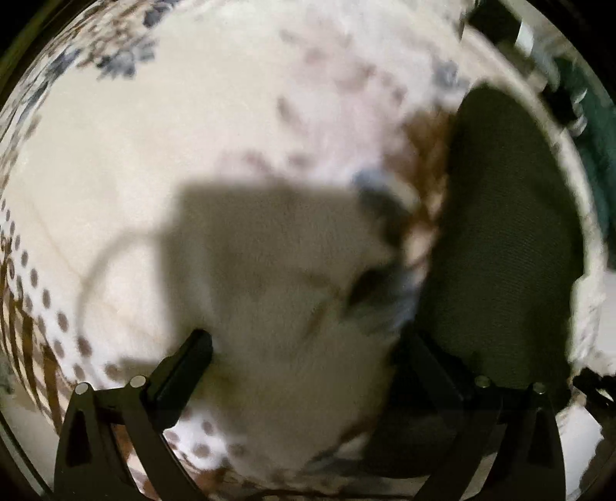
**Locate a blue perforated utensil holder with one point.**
I can't tell, because I don't see any blue perforated utensil holder.

**Tell me how far into the scene the white patterned bedspread at (115, 153) sits, measured from the camera.**
That's 8.3cm.

**Where along the depth axis is the point at (227, 80), counting from the camera?**
About 9.6cm from the camera.

